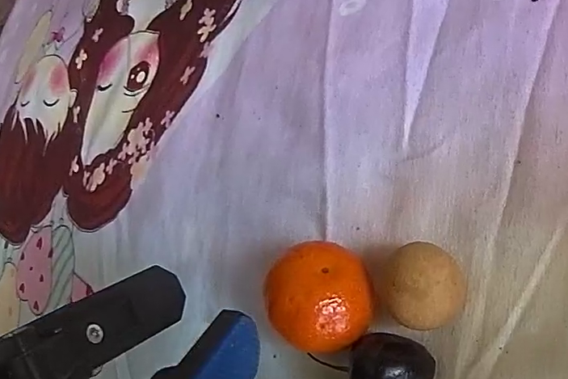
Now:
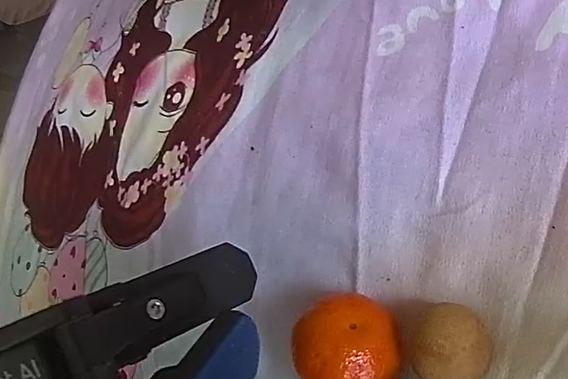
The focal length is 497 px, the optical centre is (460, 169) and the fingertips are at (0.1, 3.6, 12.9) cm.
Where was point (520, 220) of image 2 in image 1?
[486, 157]
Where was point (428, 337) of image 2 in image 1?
[401, 273]
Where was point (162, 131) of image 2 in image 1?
[127, 110]
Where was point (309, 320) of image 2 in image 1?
[281, 266]
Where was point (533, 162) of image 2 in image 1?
[496, 102]
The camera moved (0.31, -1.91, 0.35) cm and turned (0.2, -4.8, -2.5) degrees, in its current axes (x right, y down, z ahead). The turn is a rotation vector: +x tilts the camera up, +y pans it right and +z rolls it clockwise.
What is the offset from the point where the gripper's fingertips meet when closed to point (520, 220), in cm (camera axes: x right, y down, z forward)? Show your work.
In image 1: (486, 157)
Lens distortion: small
With the camera's turn undone = (486, 157) rotated by (-0.2, 4.8, 2.5) degrees = (528, 161)
Shift in y = 161 - 220 = -59 px
Pixels from centre = 161 - 169 = -8 px
Depth = (focal length · move down - pixels from centre · move ahead) / shift = (497 · (-1.91) - (-8) · 0.35) / (-59) = (-949.27 - (-2.8)) / (-59) = -946.47 / (-59) = 16.0 cm
Right of the camera = (x - centre x) · depth / focal length = (520 - 460) · 16.0 / 497 = 1.9 cm
Down from the camera = (y - centre y) · depth / focal length = (220 - 169) · 16.0 / 497 = 1.6 cm
From the fingertips = (right, down, depth) - fingertips = (1.9, 1.6, 16.0) - (0.1, 3.6, 12.9) = (1.8, -2.0, 3.1) cm
Between the fingers? no
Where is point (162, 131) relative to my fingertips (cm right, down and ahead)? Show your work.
In image 1: (127, 110)
Lens distortion: too large to triangulate
Depth by eye ≈ 25.2 cm
Right of the camera ≈ -17.3 cm
Down from the camera ≈ -2.2 cm
From the fingertips = (right, down, depth) - fingertips = (-17.3, -2.2, 25.2) - (0.1, 3.6, 12.9) = (-17.4, -5.8, 12.3) cm
Between the fingers? no
